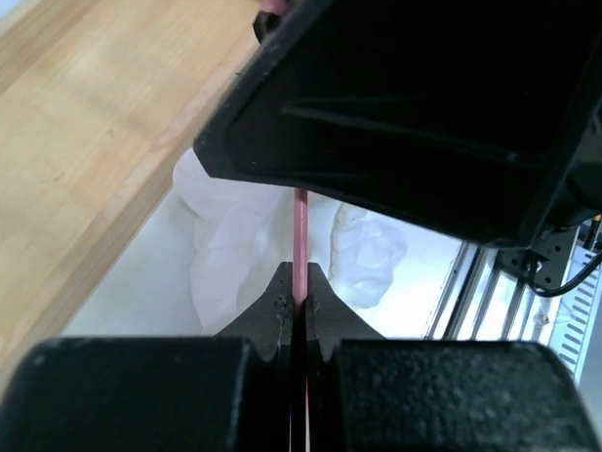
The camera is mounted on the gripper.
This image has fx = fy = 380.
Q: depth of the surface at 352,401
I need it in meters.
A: 0.031
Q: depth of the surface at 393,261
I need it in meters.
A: 0.388
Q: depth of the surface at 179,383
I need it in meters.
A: 0.032
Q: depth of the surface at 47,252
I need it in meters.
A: 0.364
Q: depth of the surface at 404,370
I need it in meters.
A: 0.033
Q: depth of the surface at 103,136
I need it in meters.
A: 0.412
